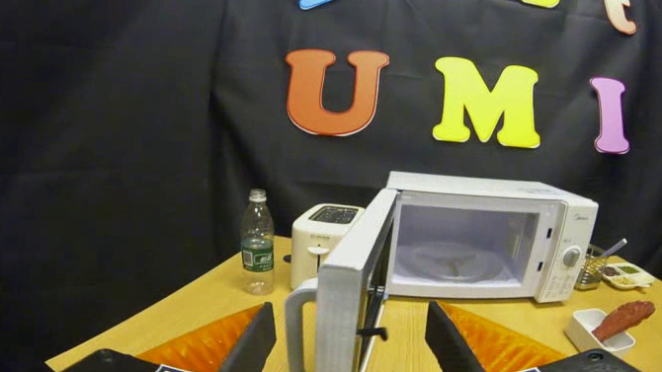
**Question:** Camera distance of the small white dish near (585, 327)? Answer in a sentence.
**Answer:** The camera is 31 centimetres from the small white dish near (585, 327).

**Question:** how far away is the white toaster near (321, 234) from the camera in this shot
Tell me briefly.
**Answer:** Roughly 53 centimetres from the viewpoint.

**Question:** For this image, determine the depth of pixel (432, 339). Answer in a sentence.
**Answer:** It's about 13 centimetres away.

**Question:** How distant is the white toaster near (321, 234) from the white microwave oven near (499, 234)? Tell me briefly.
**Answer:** approx 39 centimetres

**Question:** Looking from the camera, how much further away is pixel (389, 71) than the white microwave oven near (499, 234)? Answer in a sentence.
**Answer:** It's 25 centimetres farther away.

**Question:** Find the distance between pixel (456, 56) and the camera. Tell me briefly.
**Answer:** 82 centimetres or so.

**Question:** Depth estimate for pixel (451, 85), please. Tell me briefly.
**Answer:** Around 84 centimetres.

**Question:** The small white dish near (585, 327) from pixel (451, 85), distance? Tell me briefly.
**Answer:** Just about 79 centimetres.

